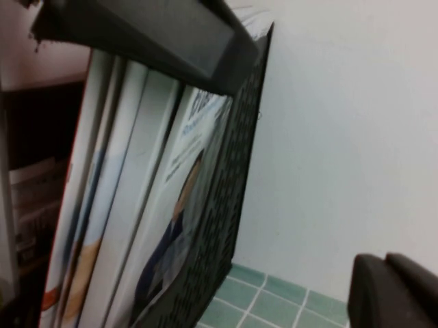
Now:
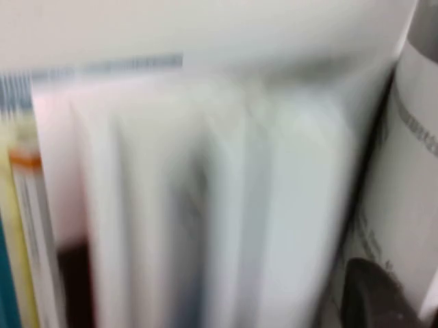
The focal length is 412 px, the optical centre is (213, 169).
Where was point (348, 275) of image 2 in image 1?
on the gripper
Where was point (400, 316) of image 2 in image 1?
on the gripper
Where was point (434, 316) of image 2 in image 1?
on the gripper
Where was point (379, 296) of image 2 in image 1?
on the gripper
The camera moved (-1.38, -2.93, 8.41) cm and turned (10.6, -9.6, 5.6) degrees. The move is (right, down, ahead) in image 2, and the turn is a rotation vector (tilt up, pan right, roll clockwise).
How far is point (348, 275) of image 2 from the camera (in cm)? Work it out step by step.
Match in image 1: it moves with the camera, so can't triangulate
Depth ~ 11.0 cm
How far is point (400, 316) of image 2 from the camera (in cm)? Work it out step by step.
Match in image 1: it moves with the camera, so can't triangulate
Depth ~ 8.1 cm
